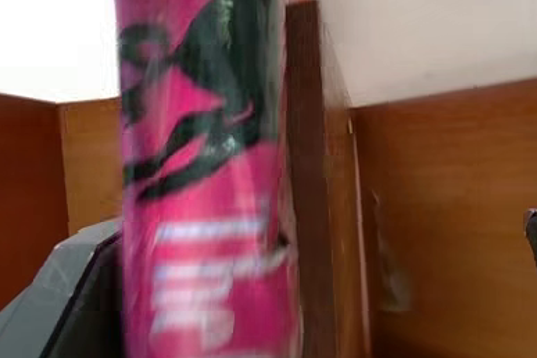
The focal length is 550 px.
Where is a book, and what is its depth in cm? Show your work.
Location: (203, 214)
Edges: (123, 191), (288, 186)
Apparent size = sqrt((288 - 123)^2 + (191 - 186)^2) = 165 px
Physical size: about 2.2 cm
Depth = focal length * physical size / apparent size = 550 * 2.2 / 165 = 7.3 cm
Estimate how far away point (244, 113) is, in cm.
6.9
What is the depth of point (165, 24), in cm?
6.8
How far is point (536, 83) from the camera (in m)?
0.271
